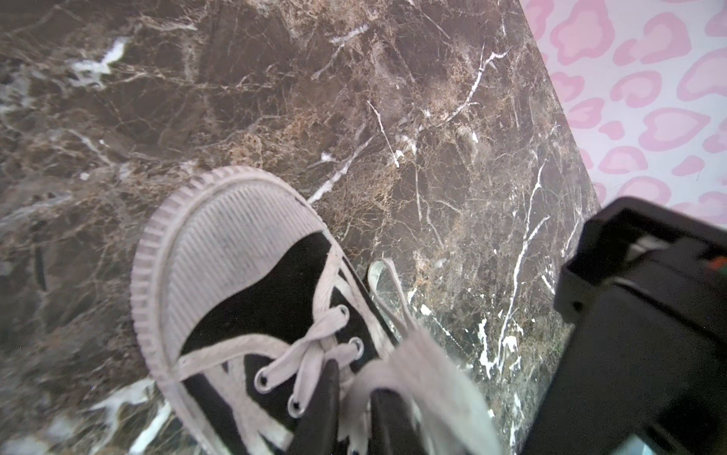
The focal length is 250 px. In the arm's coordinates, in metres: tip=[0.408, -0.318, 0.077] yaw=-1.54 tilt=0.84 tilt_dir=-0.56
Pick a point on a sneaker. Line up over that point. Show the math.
Sneaker: at (253, 304)
Going straight down, the gripper lands at: (351, 375)
Error right in the image ≈ -0.030 m
Error up in the image ≈ 0.023 m
Image right, in the arm's axes = (cos(yaw), sin(yaw)) = (cos(-1.54), sin(-1.54)) = (0.031, -1.000)
Image up, in the arm's axes = (-sin(yaw), cos(yaw)) = (1.000, 0.031)
Move = error right * image right + error up * image up = -0.030 * (0.031, -1.000) + 0.023 * (1.000, 0.031) = (0.022, 0.031) m
New position = tip + move = (0.408, -0.318) + (0.022, 0.031) = (0.430, -0.287) m
Length of the move = sqrt(0.022^2 + 0.031^2) = 0.038 m
Lined up before moving (within 0.02 m)? 0.038 >= 0.02, so no
